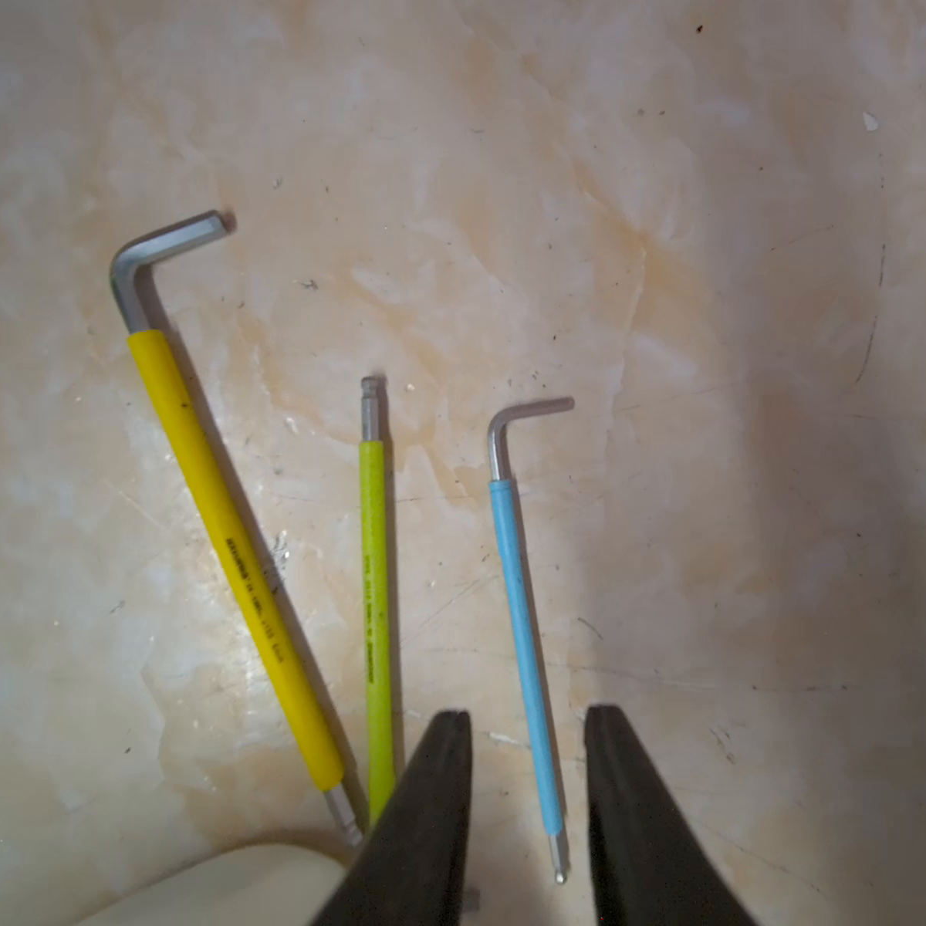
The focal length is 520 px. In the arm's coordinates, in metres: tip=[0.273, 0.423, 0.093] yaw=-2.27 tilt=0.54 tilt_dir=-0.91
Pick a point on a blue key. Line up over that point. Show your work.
Blue key: pixel (518, 600)
Going straight down, the gripper lands at: (493, 636)
Offset right in the image ~ 0.007 m
Offset up in the image ~ 0.013 m
Image right, in the arm's axes = (cos(yaw), sin(yaw)) = (cos(-2.27), sin(-2.27)) = (-0.644, -0.765)
Image up, in the arm's axes = (-sin(yaw), cos(yaw)) = (0.765, -0.644)
Move = offset right * image right + offset up * image up = 0.007 * (-0.644, -0.765) + 0.013 * (0.765, -0.644) = (0.005, -0.014) m
Target = tip + move = (0.273, 0.423) + (0.005, -0.014) = (0.278, 0.409) m
Distance to move = sqrt(0.005**2 + (-0.014)**2) = 0.015 m
Lined up already (within 0.02 m)? 0.015 < 0.02, so yes
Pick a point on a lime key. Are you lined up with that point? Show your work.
Lime key: pixel (377, 600)
Going straight down, the gripper lands at: (493, 636)
Offset right in the image ~ -0.037 m
Offset up in the image ~ 0.013 m
Image right, in the arm's axes = (cos(yaw), sin(yaw)) = (cos(-2.27), sin(-2.27)) = (-0.644, -0.765)
Image up, in the arm's axes = (-sin(yaw), cos(yaw)) = (0.765, -0.644)
Move = offset right * image right + offset up * image up = -0.037 * (-0.644, -0.765) + 0.013 * (0.765, -0.644) = (0.034, 0.020) m
Target = tip + move = (0.273, 0.423) + (0.034, 0.020) = (0.307, 0.443) m
Distance to move = sqrt(0.034**2 + 0.020**2) = 0.039 m
Lined up (within 0.02 m)? 0.039 >= 0.02, so no
